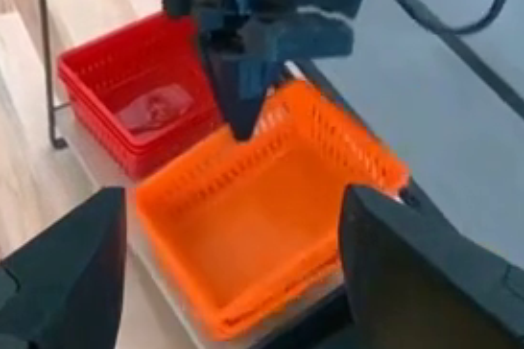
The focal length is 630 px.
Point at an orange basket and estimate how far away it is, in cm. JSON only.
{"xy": [240, 202], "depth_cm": 48.6}
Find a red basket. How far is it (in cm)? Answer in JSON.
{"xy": [135, 81], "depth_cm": 58.1}
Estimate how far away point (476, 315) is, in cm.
6.7
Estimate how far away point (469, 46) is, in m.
2.200
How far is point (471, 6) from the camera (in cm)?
237.4
